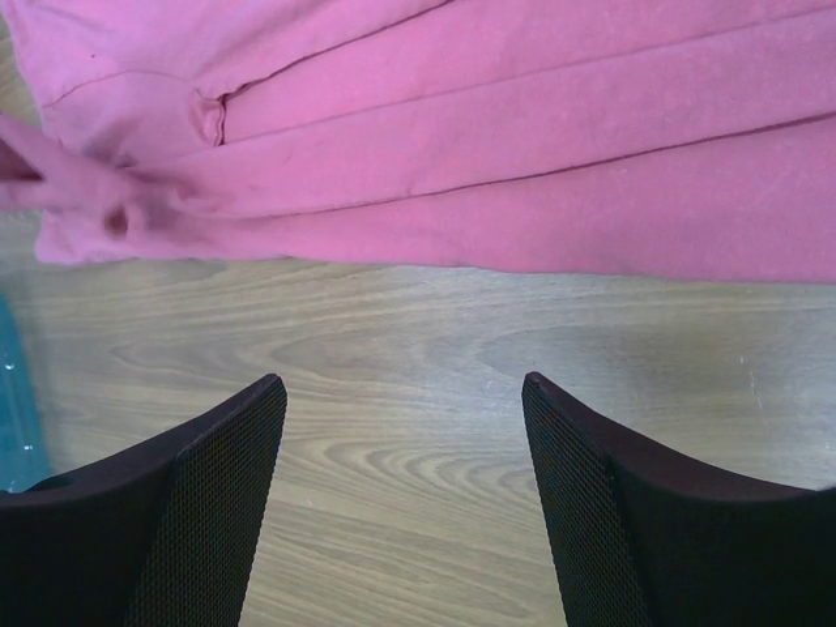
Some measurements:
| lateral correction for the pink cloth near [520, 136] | right |
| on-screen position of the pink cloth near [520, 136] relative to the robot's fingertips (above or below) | above |
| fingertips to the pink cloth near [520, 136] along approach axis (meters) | 0.136 |
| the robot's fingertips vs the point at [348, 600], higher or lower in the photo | higher |
